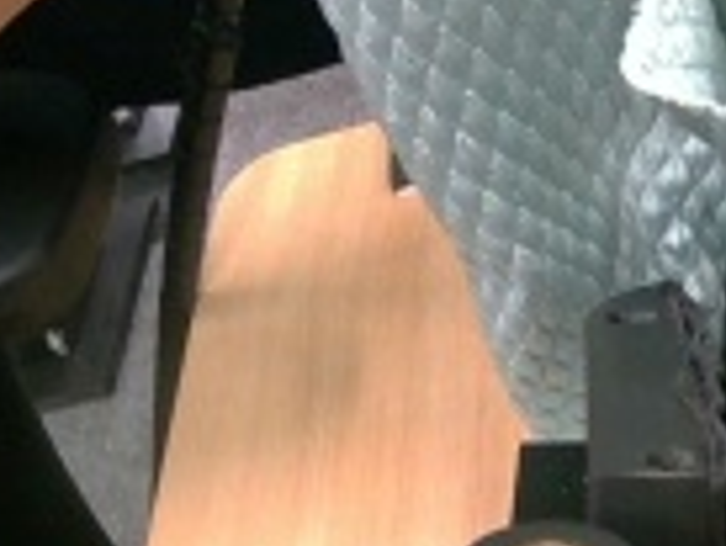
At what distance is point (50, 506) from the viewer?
0.405 meters

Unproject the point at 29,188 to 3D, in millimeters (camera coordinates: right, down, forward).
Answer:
(-78, -20, 303)

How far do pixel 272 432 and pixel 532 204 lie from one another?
242 millimetres

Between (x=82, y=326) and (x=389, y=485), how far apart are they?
1198 mm

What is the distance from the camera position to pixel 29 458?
39.1 centimetres

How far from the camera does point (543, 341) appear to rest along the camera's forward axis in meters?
0.116

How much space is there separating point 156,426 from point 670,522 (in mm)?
304

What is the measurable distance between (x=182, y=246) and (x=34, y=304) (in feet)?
0.303

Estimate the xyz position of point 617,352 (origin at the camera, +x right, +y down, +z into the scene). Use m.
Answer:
(0.020, 0.006, 0.089)

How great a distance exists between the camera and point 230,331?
1.224 feet

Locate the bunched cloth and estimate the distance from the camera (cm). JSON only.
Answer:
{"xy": [686, 7], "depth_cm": 9.0}

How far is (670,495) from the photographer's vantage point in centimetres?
7.4

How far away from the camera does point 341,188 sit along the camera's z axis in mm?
393

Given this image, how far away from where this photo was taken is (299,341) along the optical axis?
0.357m

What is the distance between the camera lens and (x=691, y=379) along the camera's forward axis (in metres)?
0.085
